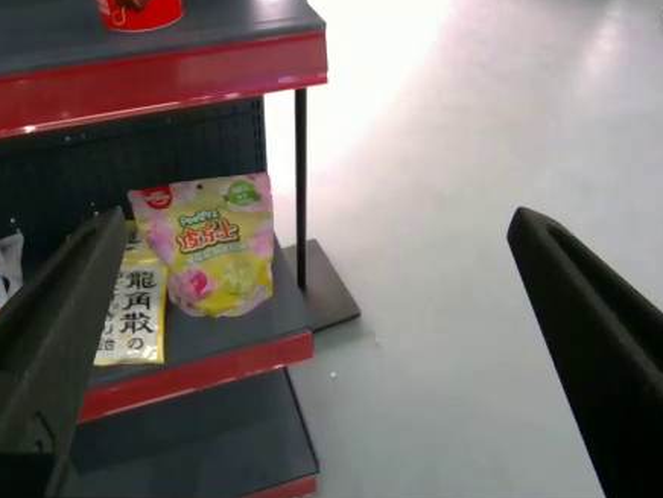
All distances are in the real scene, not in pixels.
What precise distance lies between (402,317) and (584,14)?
98.17 inches

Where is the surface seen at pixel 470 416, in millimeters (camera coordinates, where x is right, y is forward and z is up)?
(329, 1253, -402)

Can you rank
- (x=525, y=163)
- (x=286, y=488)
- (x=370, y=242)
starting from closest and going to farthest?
(x=286, y=488), (x=370, y=242), (x=525, y=163)

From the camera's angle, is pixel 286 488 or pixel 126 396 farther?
pixel 286 488

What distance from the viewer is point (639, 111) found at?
225.5 cm

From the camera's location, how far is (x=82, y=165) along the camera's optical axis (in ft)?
2.42

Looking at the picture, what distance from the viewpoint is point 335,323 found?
4.503ft

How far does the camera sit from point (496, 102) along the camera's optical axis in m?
2.25

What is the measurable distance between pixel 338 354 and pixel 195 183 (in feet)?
2.76

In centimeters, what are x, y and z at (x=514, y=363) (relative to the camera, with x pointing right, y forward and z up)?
(46.9, 136.5, -29.6)

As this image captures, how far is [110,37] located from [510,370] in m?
1.26

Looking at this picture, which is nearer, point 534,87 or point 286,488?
point 286,488

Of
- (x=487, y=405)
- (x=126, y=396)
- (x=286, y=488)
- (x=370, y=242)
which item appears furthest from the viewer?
(x=370, y=242)

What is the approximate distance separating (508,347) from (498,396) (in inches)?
6.09

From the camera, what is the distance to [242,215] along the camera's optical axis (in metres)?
0.62

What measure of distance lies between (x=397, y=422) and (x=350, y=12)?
238.8 centimetres

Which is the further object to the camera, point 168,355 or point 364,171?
point 364,171

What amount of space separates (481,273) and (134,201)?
120.6 centimetres

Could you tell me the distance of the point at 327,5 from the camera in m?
2.88

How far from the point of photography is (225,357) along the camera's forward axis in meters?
0.67

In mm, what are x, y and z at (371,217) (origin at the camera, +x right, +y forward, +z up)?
(127, 1704, 108)

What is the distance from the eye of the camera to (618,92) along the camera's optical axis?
2361 mm

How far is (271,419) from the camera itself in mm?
1072
